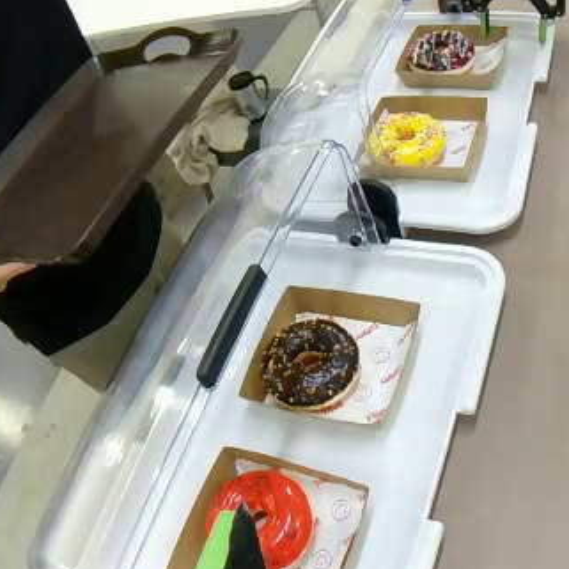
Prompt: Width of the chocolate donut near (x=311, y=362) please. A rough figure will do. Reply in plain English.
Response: About 89 mm, judging by the image.

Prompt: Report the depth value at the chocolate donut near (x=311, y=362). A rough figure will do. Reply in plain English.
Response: About 588 mm from the camera.

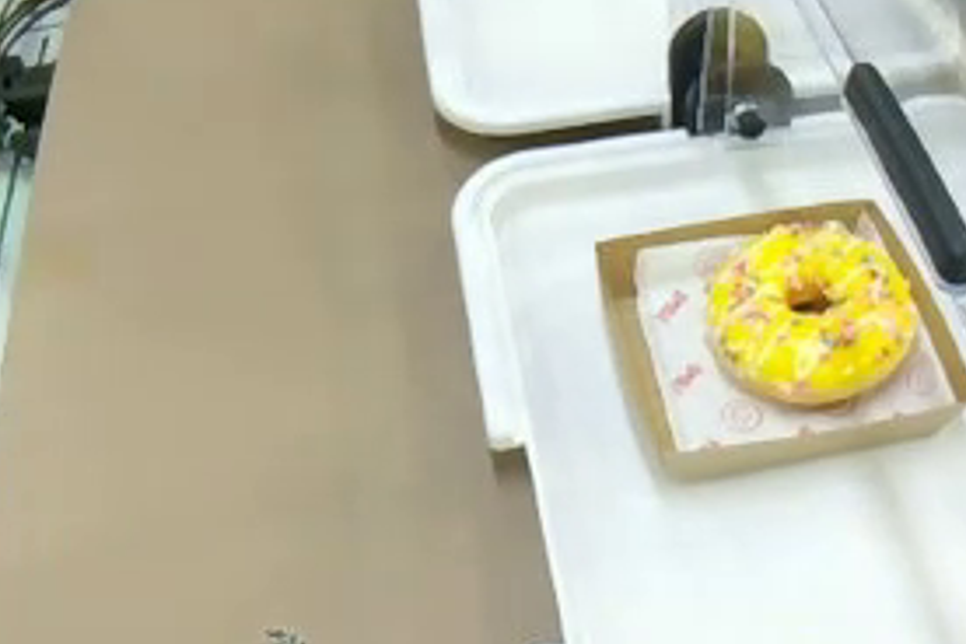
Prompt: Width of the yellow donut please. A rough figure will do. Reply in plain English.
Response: About 94 mm, judging by the image.

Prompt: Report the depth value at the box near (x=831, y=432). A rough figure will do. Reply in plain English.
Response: About 526 mm from the camera.

